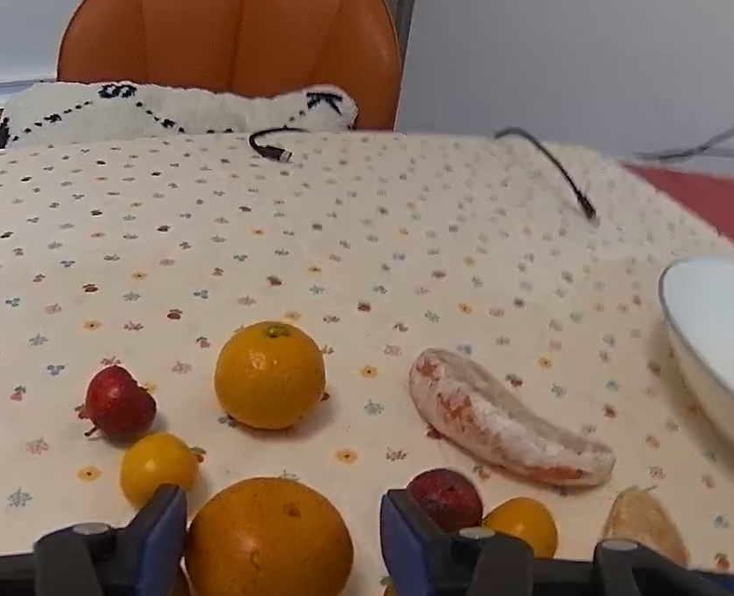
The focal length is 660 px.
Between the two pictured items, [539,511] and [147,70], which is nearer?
[539,511]

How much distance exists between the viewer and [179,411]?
0.23 meters

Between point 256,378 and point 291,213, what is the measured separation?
0.19 m

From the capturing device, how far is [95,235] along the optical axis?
0.34 meters

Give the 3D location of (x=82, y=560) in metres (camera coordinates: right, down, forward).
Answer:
(-0.042, 0.039, 0.085)

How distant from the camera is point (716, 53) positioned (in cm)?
96.6

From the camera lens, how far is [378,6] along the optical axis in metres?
0.86

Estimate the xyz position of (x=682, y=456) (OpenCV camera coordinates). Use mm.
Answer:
(140, 66, 257)

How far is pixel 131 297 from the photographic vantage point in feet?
0.95

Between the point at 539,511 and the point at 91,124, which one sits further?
the point at 91,124

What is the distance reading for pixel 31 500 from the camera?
0.18 metres

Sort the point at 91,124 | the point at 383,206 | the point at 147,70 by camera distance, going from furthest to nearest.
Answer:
the point at 147,70
the point at 91,124
the point at 383,206

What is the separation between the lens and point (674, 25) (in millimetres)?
1036

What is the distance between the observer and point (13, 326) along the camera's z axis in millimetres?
254

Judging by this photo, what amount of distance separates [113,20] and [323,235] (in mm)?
655

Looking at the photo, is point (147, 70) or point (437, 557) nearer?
point (437, 557)

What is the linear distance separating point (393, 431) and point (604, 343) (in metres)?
0.14

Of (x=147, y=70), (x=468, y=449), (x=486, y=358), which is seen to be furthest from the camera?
(x=147, y=70)

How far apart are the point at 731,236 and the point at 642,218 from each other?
11.3 cm

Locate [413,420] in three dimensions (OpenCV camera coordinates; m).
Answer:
(0.018, 0.047, 0.249)

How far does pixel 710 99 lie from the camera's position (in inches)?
39.31

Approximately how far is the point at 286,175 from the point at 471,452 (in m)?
0.27

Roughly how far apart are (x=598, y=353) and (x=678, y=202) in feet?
1.20
